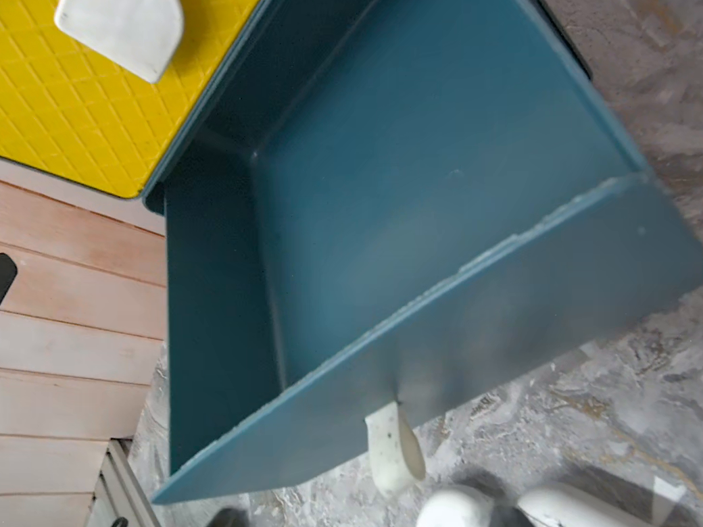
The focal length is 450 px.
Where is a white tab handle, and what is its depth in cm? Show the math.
Location: (393, 448)
Edge pixels: (368, 455), (417, 440)
Size in the image = sqrt((417 - 368)^2 + (455 - 440)^2) = 51 px
Real size ≈ 1.5 cm
Depth = focal length * real size / size in the image = 450 * 1.5 / 51 = 13.2 cm
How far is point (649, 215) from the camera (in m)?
0.077
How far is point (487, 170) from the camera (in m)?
0.173
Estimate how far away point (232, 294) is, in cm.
23.6
